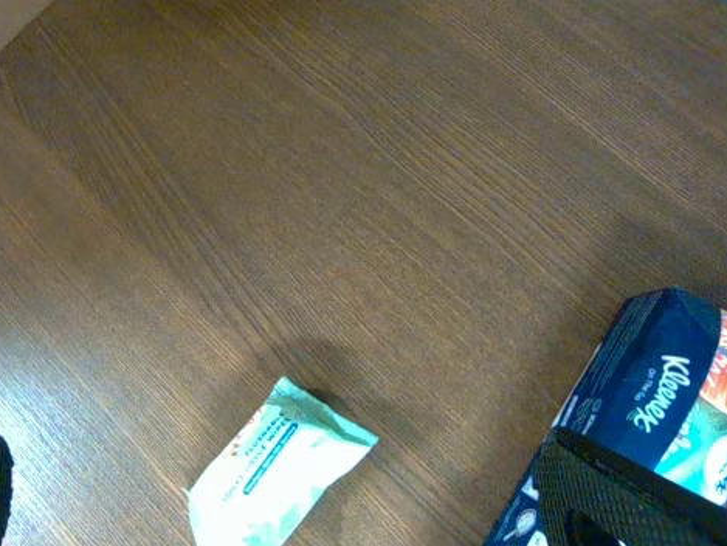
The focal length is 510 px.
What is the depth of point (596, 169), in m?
0.348
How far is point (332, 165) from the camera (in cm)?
37.0
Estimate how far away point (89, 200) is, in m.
0.385
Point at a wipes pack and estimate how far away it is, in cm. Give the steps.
Position in the image: (296, 447)
Endpoints: (228, 446), (306, 510)
Size in the image = sqrt((306 - 228)^2 + (510 - 446)^2) = 101 px
True size: about 5.9 cm
Distance = focal length * true size / size in the image = 510 * 5.9 / 101 = 29.8 cm
